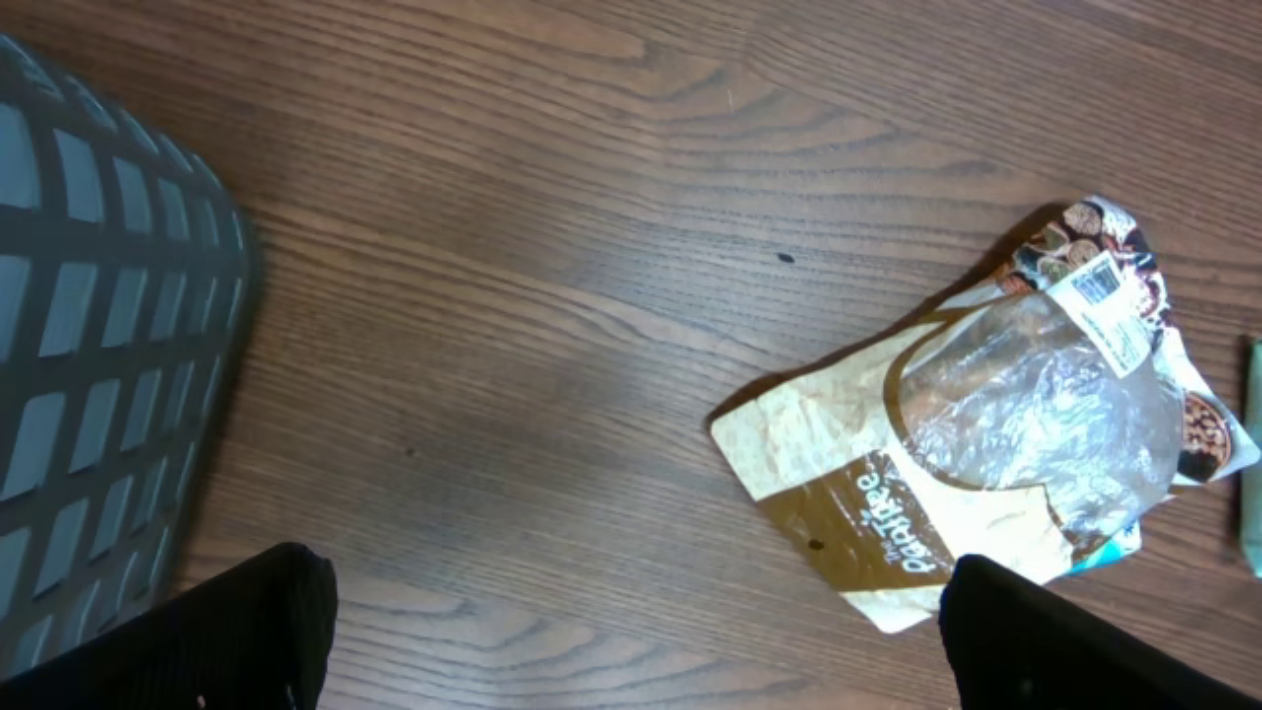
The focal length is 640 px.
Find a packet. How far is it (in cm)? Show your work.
Position in the image: (996, 434)
Endpoints: (805, 555), (1177, 331)
Span in the image = sqrt((1177 - 805)^2 + (555 - 331)^2) = 434 px
True span ≈ 20.3 cm
Depth = focal length * true span / span in the image = 640 * 20.3 / 434 = 29.9 cm
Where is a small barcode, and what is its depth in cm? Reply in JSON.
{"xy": [1097, 284], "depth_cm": 28.5}
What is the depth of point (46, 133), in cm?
14.2
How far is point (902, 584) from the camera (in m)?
0.299
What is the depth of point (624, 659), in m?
0.325
